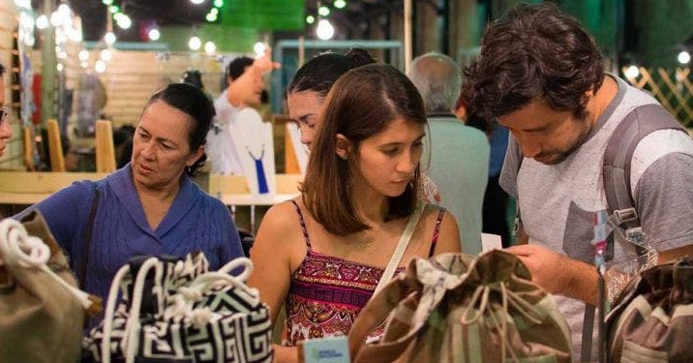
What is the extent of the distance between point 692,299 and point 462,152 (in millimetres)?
2607

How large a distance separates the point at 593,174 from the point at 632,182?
0.11m

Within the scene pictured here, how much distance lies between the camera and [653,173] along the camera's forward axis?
1982 millimetres

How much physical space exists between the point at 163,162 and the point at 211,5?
22.5m

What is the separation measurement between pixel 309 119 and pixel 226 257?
402mm

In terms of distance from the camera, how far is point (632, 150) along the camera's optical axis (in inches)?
80.0

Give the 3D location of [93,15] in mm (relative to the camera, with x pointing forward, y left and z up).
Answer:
(21971, 5196, 3398)

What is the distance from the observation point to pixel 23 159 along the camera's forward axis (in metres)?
10.2

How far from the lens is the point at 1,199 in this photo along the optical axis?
6546 millimetres

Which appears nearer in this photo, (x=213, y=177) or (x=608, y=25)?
(x=213, y=177)

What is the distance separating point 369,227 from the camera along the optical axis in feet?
7.05

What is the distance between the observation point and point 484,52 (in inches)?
82.1

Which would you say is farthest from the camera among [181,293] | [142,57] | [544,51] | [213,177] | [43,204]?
[142,57]

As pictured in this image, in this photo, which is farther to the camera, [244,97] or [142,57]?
[142,57]

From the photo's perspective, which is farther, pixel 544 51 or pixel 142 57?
pixel 142 57

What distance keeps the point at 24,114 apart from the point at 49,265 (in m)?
9.40

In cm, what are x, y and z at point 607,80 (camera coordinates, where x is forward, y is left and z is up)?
(220, -53, 20)

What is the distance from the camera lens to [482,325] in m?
1.21

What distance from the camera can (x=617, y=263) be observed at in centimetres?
161

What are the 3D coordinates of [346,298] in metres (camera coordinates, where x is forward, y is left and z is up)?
(2.10, 0.00, -0.23)

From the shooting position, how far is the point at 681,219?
1940 millimetres

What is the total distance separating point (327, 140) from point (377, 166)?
0.14 m

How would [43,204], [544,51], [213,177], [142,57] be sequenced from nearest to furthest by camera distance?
[544,51], [43,204], [213,177], [142,57]
